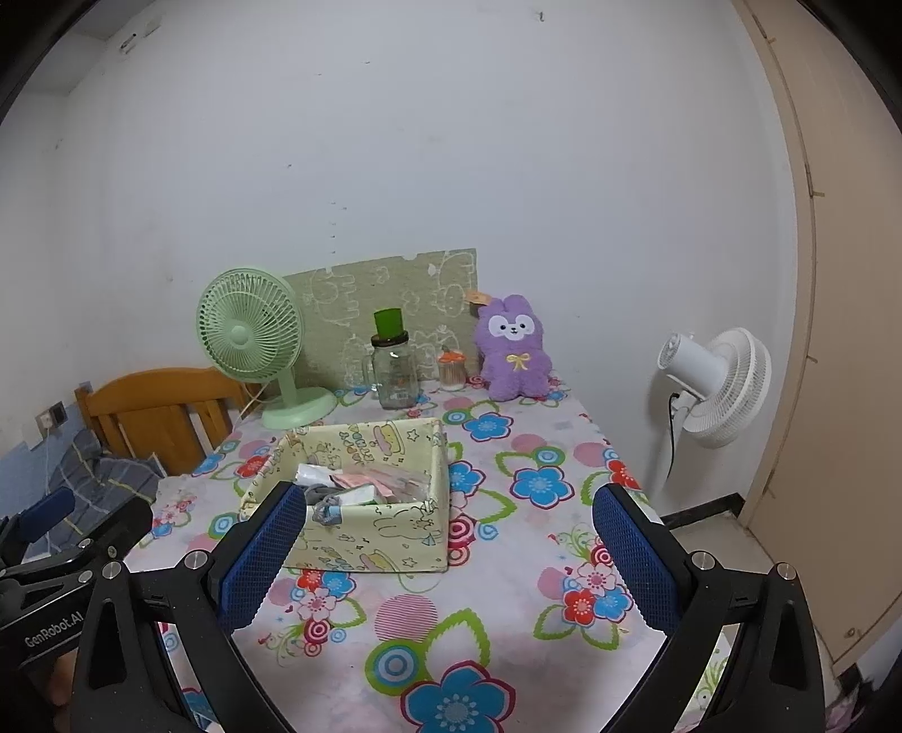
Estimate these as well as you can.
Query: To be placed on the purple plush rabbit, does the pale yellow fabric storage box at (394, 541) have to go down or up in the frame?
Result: up
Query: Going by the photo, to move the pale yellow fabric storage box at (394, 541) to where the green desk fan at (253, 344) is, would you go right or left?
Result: left
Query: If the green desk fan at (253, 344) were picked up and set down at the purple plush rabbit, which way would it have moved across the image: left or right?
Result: right
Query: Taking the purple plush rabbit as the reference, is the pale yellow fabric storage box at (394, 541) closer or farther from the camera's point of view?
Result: closer
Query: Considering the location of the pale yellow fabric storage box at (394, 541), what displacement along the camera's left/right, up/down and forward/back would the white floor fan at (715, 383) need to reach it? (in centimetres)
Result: left by 62.9, down by 14.3, back by 30.7
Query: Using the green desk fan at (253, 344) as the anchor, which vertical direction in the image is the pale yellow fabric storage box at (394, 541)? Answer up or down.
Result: down
